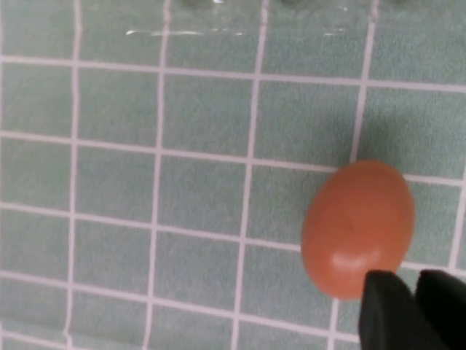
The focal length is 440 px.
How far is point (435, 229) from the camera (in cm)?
20.2
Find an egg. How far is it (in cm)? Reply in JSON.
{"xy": [358, 226], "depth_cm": 16.8}
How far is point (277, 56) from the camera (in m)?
0.21
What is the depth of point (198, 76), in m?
0.22
